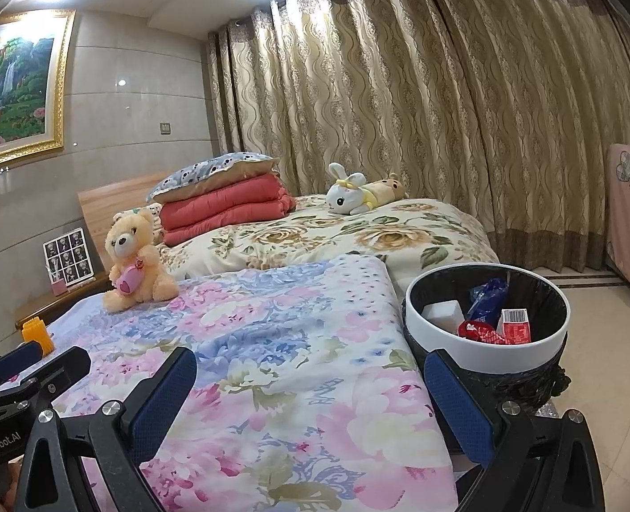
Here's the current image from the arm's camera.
Along the viewing direction, how far away is the blue wrapper at 488,296 in inches?
12.0
Along the viewing direction, how far away is the red box at 515,326 in inches?
8.9
Along the viewing direction, how far away is the red wrapper at 476,331 in inches?
8.4
Along the viewing direction, how far away is the trash bin at 485,357 in inches?
7.2
Along the viewing direction, how far away is the white box at 443,313 in inches?
11.4
